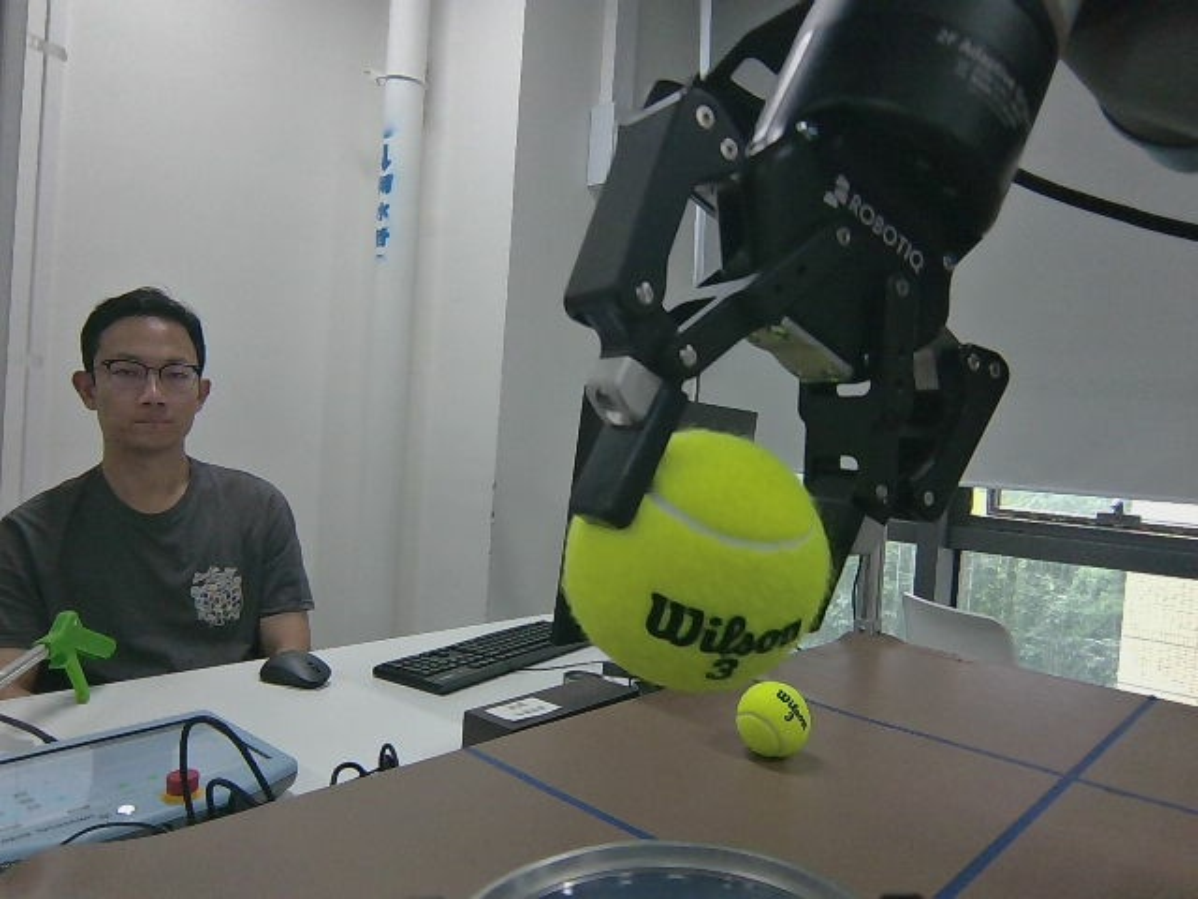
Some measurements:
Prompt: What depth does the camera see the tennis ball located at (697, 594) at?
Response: approximately 7.9 in

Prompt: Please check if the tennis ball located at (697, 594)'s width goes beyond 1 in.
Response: yes

